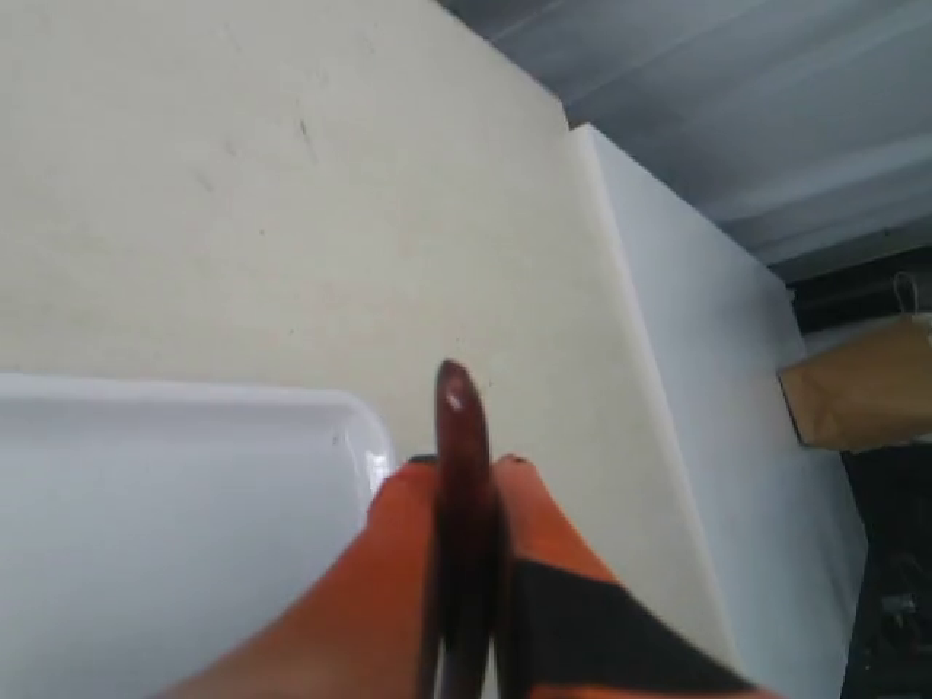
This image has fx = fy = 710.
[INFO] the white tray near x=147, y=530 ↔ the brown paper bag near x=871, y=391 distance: 42 inches.
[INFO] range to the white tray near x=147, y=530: 8 inches.
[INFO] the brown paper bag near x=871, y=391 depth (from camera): 41 inches.
